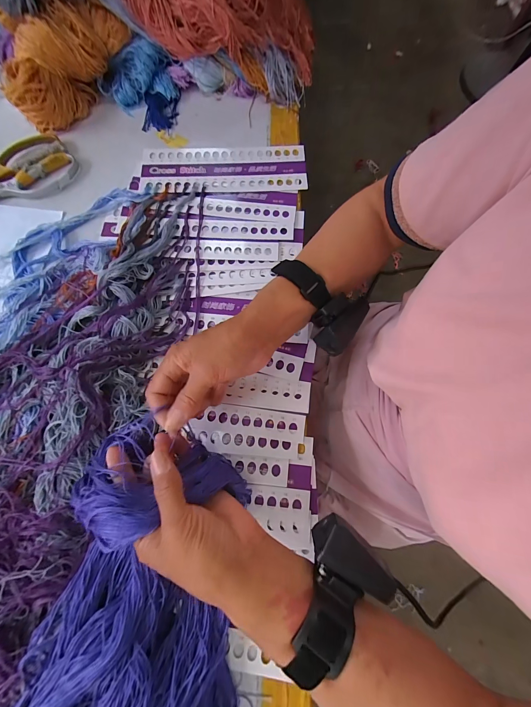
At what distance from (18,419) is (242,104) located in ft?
1.797

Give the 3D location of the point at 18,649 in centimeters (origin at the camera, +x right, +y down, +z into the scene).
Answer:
(-21.2, 25.3, 27.7)

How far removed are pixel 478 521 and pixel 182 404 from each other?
228 millimetres

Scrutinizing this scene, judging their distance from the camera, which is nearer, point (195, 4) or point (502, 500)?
point (502, 500)

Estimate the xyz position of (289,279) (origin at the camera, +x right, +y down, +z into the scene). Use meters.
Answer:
(0.025, -0.077, 0.291)

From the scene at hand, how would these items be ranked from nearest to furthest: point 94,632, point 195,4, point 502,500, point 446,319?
1. point 502,500
2. point 446,319
3. point 94,632
4. point 195,4

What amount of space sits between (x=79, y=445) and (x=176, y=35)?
0.549 metres

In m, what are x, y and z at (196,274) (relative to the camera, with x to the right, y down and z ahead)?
(-0.090, -0.107, 0.385)

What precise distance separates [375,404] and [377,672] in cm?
21.1

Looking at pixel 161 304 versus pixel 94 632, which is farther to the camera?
pixel 161 304

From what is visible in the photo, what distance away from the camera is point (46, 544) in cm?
28.4

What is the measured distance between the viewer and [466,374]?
0.187 metres

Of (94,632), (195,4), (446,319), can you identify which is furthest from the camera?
(195,4)

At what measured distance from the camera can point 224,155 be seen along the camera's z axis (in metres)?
0.435

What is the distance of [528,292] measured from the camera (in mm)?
156

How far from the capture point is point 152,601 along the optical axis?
0.907 ft

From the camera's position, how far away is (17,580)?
0.893 ft

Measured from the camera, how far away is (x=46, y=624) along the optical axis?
0.270 m

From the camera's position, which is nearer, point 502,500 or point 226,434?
point 502,500

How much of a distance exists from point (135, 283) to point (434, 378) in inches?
13.35

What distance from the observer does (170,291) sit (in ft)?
1.230

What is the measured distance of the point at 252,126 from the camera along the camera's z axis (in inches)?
17.75

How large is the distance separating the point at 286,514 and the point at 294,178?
44.1 cm
